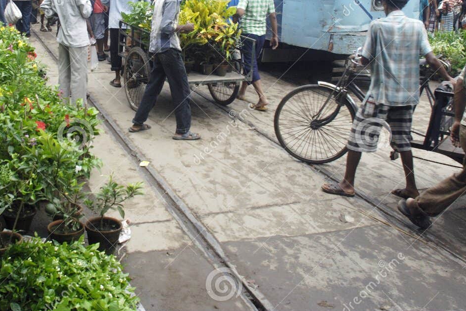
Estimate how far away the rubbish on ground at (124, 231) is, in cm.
418.6
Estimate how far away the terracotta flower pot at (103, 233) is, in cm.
393.9
